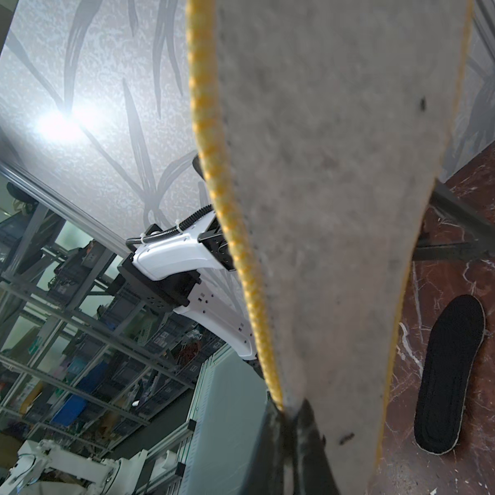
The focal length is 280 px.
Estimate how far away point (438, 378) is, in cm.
42.8
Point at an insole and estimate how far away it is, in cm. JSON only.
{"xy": [457, 331], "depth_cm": 44.9}
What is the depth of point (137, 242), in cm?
45.2
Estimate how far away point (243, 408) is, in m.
0.770
